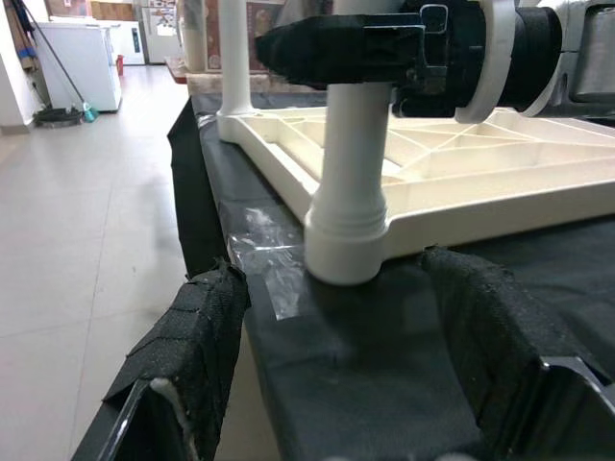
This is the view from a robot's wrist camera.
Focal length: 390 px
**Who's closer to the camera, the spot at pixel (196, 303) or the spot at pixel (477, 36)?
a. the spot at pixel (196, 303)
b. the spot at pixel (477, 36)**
a

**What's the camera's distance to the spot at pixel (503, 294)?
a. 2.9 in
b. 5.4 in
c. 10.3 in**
a

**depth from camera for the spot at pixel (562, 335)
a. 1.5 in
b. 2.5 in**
b

